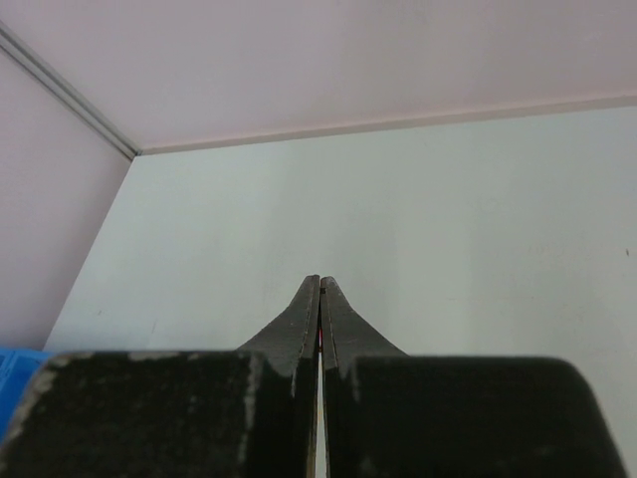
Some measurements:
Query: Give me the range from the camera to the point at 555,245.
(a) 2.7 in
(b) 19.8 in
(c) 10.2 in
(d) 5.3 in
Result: b
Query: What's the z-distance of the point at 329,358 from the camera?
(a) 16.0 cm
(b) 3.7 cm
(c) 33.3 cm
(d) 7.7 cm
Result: d
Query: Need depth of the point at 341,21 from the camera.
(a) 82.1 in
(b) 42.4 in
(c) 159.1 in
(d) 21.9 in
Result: d
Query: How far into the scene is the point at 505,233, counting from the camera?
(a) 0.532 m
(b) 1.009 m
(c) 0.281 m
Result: a
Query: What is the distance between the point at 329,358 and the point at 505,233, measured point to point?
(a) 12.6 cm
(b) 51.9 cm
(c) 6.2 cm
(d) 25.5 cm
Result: b
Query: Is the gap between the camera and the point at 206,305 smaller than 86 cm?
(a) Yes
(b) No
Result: a
